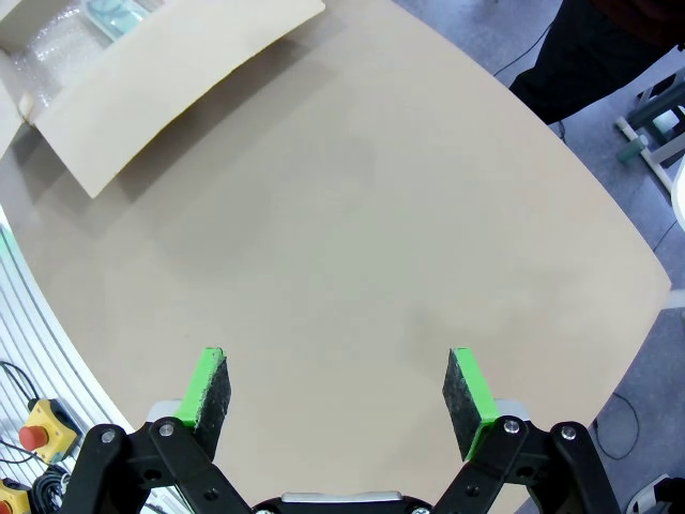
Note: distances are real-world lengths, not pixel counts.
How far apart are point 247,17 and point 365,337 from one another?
0.367 meters

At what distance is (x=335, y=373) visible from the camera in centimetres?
36.7

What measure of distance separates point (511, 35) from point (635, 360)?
4.825ft

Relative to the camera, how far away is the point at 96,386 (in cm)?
46.0

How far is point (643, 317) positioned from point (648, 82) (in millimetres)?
1950

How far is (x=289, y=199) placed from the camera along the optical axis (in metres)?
0.393

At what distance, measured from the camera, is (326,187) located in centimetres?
39.5

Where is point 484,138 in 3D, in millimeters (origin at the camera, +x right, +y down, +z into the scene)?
(164, -146, 414)

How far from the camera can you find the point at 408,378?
369 mm

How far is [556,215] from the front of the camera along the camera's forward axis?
40.2 centimetres

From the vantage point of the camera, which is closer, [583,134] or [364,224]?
[364,224]

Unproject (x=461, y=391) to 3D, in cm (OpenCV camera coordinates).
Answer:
(3.8, 4.1, 11.7)

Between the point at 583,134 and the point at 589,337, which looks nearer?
the point at 589,337

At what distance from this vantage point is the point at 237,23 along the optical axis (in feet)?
1.166

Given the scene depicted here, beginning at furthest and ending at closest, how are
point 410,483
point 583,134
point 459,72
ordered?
point 583,134
point 459,72
point 410,483

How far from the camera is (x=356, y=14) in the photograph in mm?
436

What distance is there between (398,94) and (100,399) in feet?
1.884

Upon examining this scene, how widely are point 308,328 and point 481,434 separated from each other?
28.4 cm

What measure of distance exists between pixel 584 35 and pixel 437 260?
0.591 metres

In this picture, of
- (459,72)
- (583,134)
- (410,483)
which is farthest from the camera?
(583,134)

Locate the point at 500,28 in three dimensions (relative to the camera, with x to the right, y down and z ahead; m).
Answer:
(0.724, -1.087, 1.449)

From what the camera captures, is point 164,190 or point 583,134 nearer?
point 164,190

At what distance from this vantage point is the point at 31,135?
401mm
